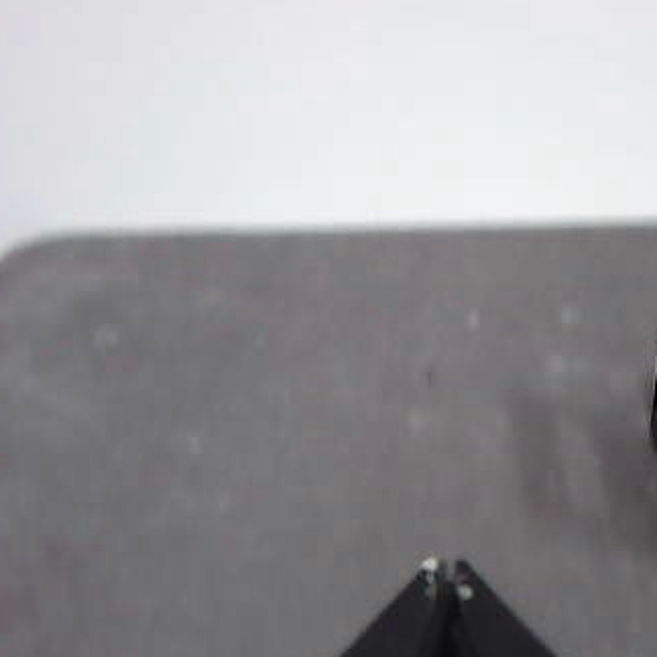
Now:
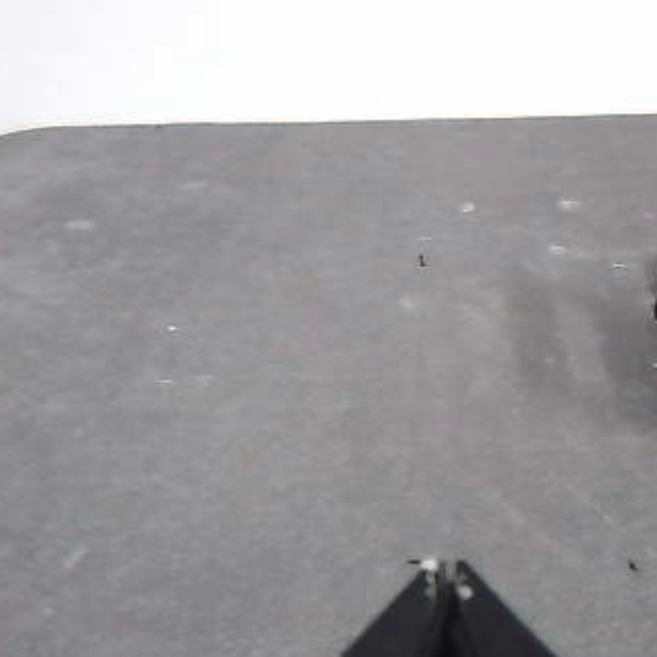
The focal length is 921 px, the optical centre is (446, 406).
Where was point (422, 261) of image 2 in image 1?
[430, 376]
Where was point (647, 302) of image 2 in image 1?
[643, 421]
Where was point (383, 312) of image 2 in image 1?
[394, 429]
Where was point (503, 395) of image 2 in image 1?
[507, 517]
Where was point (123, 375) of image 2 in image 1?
[149, 494]
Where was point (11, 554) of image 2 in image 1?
out of view
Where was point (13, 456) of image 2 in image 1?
[47, 578]
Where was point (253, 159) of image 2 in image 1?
[270, 268]
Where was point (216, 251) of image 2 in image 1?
[236, 364]
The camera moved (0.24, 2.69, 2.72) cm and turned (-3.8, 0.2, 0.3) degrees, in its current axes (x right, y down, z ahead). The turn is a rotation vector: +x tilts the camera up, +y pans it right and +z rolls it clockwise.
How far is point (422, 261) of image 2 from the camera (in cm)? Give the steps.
In image 1: (430, 376)
Lens distortion: small
With the camera's turn undone = (430, 376) rotated by (3.8, -0.2, -0.3) degrees = (426, 315)
Shift in y = 315 - 261 = 54 px
Pixels from centre = 315 - 406 = -91 px
Depth = (focal length * move down - pixels from centre * move ahead) / shift = (921 * 2.69 - (-91) * 2.72) / 54 = (2477.49 - (-247.52)) / 54 = 2725.01 / 54 = 50.5 cm
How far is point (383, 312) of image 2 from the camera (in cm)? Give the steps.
In image 1: (394, 429)
Lens distortion: small
With the camera's turn undone = (394, 429) rotated by (3.8, -0.2, -0.3) degrees = (391, 368)
Shift in y = 368 - 312 = 56 px
Pixels from centre = 368 - 406 = -38 px
Depth = (focal length * move down - pixels from centre * move ahead) / shift = (921 * 2.69 - (-38) * 2.72) / 56 = (2477.49 - (-103.36)) / 56 = 2580.85 / 56 = 46.1 cm
